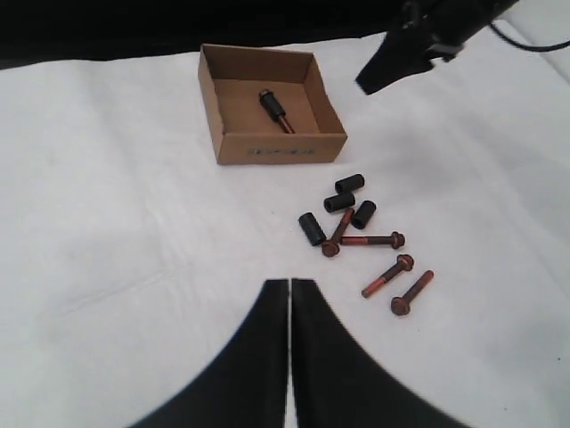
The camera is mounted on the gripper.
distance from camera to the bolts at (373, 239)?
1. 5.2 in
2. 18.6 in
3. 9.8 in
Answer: 2
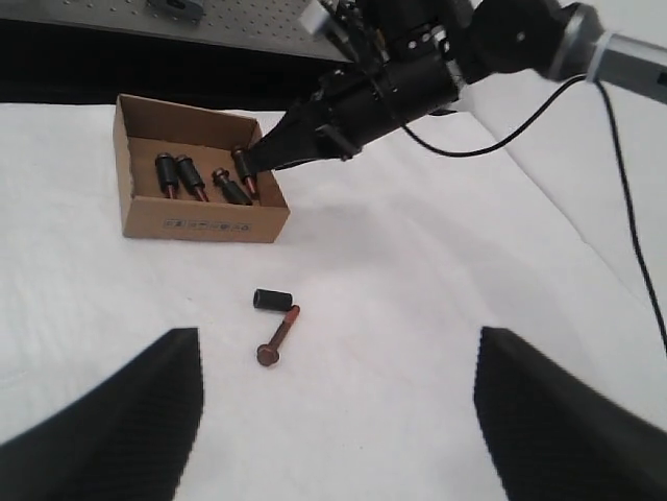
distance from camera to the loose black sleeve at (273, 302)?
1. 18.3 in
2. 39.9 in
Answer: 1
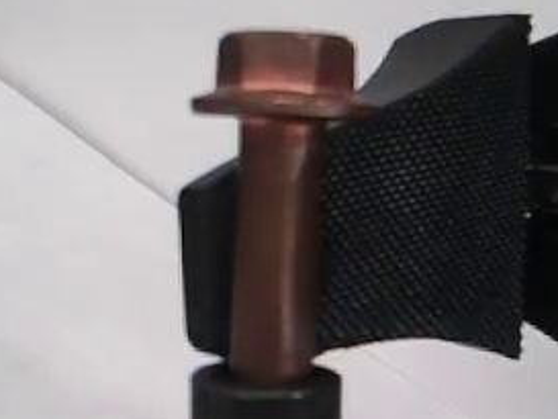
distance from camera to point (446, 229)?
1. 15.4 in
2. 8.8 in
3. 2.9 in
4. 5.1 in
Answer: 4
